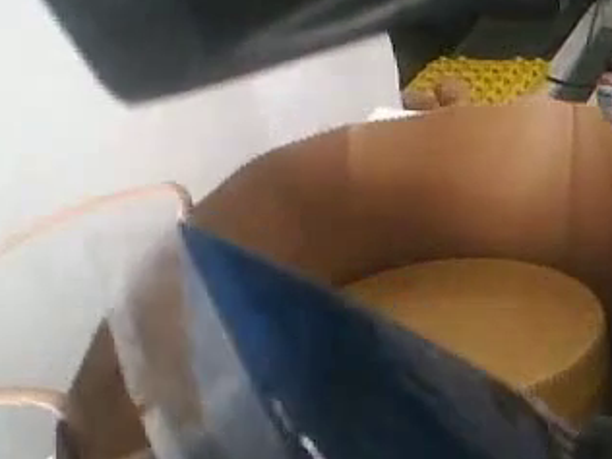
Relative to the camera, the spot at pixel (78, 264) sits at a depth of 63.8 cm.
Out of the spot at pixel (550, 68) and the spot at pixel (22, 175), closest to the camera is the spot at pixel (22, 175).
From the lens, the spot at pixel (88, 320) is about 64.9 cm away.
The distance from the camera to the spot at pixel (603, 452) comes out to 10.2 cm.
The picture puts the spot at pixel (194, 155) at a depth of 71.9 cm.
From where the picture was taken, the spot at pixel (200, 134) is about 72.2 cm away.
